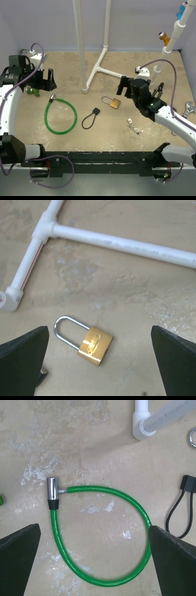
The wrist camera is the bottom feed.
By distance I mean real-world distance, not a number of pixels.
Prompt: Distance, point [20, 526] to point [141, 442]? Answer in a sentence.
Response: A straight line from point [20, 526] to point [141, 442] would be 28.3 cm long.

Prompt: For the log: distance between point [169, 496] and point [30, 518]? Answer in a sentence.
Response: Point [169, 496] and point [30, 518] are 28.3 cm apart.

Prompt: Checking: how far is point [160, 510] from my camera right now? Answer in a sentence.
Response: Along the camera's viewing axis, point [160, 510] is 38.5 cm out.

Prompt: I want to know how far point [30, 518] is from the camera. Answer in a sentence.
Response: In this image, the depth of point [30, 518] is roughly 34.1 cm.

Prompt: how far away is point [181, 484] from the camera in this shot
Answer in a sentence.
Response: From where the picture was taken, point [181, 484] is about 38.3 cm away.

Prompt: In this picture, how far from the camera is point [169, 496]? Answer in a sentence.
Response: The camera's distance to point [169, 496] comes out to 38.7 cm.

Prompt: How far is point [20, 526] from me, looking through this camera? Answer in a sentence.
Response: The depth of point [20, 526] is 33.9 cm.

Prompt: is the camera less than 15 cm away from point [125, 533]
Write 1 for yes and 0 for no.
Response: 0

